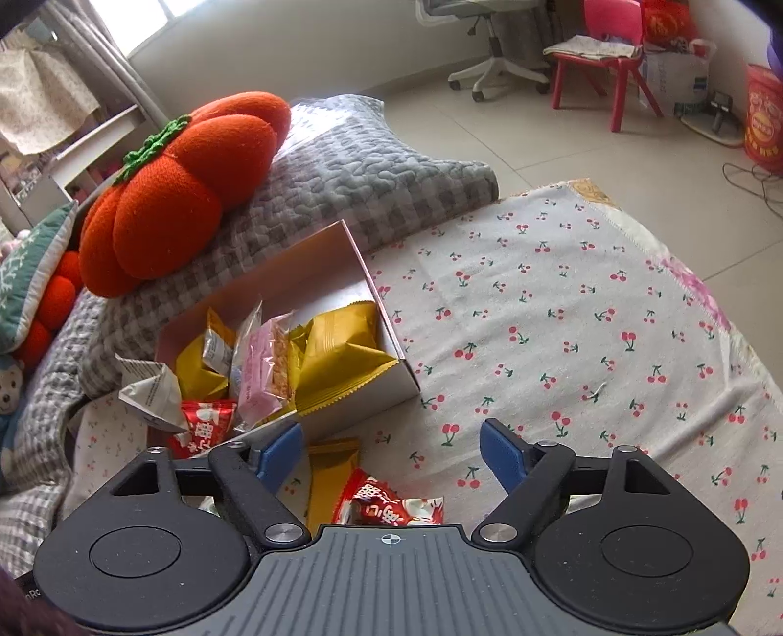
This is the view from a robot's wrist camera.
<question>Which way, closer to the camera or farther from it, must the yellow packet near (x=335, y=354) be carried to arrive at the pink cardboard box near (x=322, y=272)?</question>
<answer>Farther.</answer>
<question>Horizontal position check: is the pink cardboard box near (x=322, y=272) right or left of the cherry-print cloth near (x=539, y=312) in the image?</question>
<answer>Left.</answer>
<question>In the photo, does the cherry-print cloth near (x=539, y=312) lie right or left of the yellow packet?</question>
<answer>Right.</answer>
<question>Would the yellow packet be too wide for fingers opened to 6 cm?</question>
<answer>Yes.</answer>
